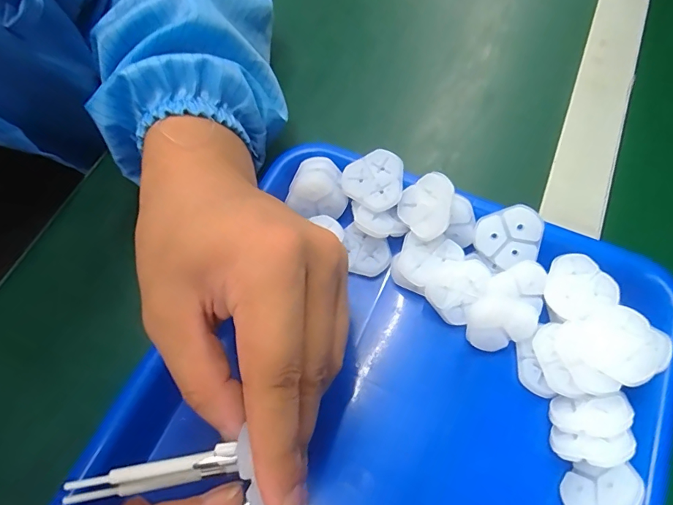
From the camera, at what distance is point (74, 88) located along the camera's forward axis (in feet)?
0.921

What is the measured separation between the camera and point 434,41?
1.281 feet

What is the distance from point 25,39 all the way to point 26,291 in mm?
148

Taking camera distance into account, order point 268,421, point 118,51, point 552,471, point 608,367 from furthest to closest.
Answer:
1. point 118,51
2. point 552,471
3. point 608,367
4. point 268,421

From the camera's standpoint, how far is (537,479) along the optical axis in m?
0.226

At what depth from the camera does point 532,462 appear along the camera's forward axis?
0.228 meters

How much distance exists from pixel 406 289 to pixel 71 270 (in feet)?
0.721

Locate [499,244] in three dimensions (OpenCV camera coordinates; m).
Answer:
(0.095, -0.005, 0.247)

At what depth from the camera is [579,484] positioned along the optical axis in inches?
7.95

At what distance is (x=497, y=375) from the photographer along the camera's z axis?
0.240 m

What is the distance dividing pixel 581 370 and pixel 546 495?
7.0cm

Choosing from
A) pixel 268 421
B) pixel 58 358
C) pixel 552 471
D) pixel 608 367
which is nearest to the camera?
pixel 268 421

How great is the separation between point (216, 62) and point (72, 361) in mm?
204

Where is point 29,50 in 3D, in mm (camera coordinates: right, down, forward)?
(-165, -109, 244)

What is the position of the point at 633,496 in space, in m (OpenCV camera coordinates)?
(0.130, 0.106, 0.183)

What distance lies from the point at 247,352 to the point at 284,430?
0.029m

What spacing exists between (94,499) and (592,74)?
16.31 inches

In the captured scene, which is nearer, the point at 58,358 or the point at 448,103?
the point at 58,358

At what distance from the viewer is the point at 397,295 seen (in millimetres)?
260

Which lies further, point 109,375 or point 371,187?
point 109,375

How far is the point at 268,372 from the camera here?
0.488 ft

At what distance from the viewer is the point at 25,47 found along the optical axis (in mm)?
241

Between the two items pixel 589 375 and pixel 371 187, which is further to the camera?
pixel 371 187
